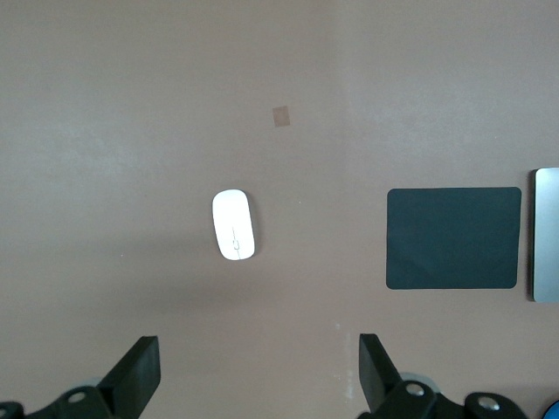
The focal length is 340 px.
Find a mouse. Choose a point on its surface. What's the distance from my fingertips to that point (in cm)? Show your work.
Where the fingertips would meet: pixel (260, 341), depth ~ 16.4 cm
Mouse: pixel (230, 205), depth ~ 52.6 cm
Forward = object depth - fingertip depth = 52.6 - 16.4 = 36.2 cm
Right of the fingertips ~ -7.0 cm
Down from the fingertips ~ -7.4 cm
Straight-line distance = sqrt(forward**2 + right**2 + down**2) = sqrt(36.2**2 + (-7.0)**2 + (-7.4)**2) = 37.6 cm
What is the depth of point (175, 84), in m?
0.52
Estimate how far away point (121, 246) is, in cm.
56.1
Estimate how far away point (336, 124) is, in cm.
52.2
